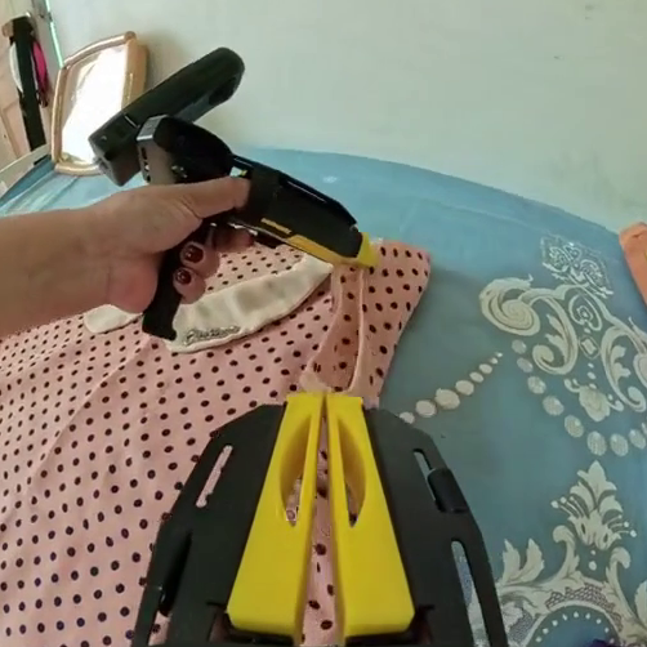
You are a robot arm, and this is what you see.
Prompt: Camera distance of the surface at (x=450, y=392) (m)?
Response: Around 0.249 meters.

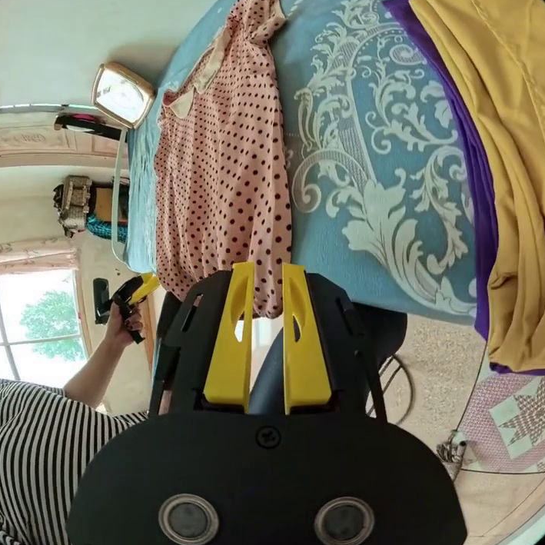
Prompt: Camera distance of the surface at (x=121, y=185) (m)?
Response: Around 1.749 meters.

